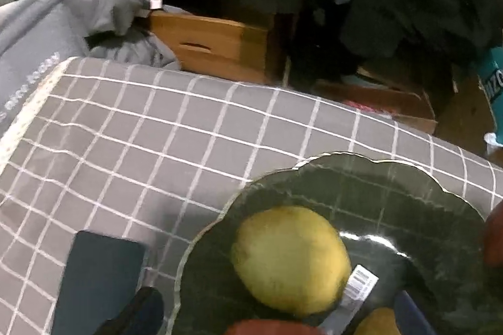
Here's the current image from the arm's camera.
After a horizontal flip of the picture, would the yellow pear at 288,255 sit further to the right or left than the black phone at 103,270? Left.
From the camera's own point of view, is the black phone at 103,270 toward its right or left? Left.
